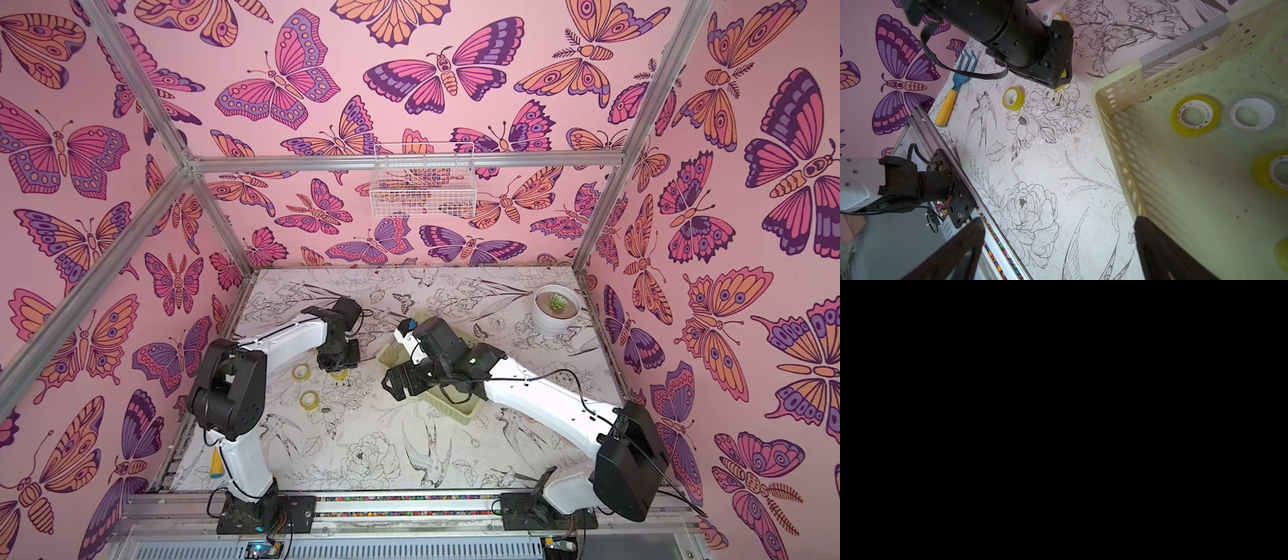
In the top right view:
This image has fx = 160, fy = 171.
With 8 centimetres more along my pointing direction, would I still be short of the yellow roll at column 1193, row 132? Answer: Yes
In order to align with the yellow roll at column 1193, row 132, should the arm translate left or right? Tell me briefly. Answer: Right.
